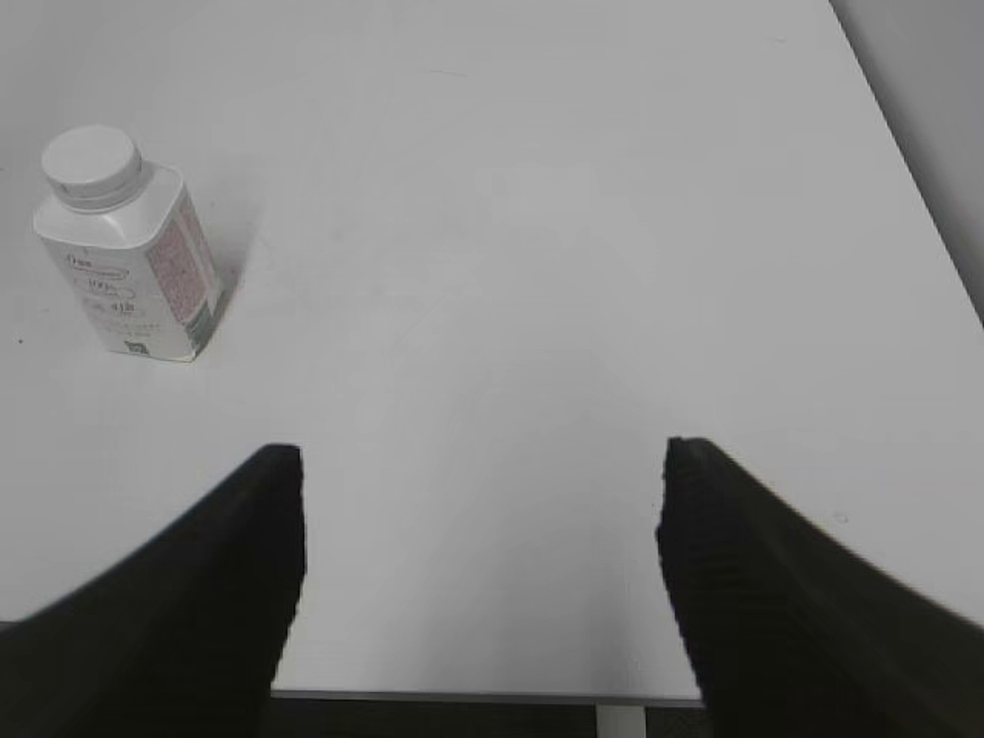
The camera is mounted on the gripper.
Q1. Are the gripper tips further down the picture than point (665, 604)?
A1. no

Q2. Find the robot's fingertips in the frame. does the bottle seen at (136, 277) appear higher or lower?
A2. higher

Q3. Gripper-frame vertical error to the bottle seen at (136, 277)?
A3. 0.049 meters down

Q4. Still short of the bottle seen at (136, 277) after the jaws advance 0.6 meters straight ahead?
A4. no

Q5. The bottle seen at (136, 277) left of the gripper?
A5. yes

